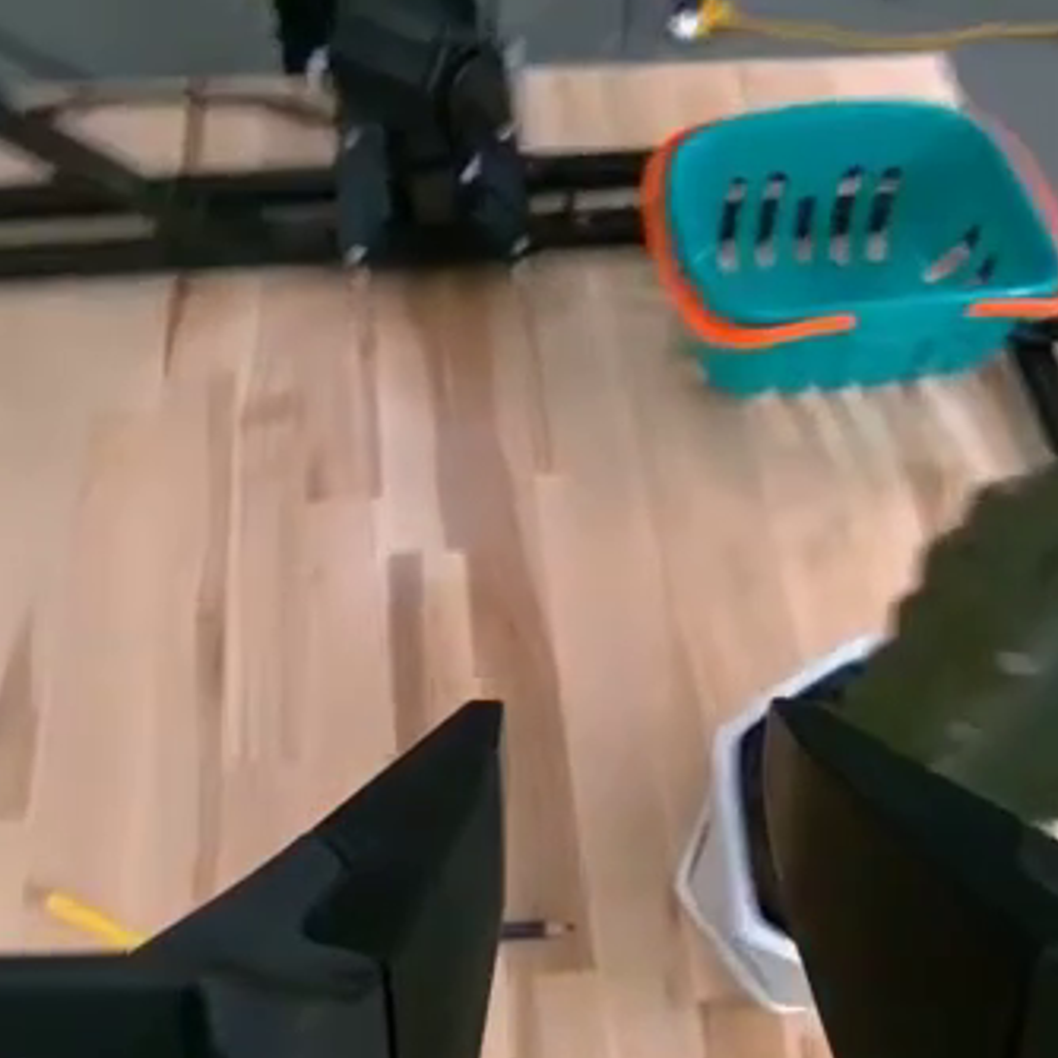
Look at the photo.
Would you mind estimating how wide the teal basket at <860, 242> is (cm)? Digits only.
17.9
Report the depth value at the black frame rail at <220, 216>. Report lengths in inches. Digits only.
26.1
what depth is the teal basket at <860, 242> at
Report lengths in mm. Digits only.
709
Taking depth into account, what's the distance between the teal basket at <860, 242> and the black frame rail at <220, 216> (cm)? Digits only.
43.0
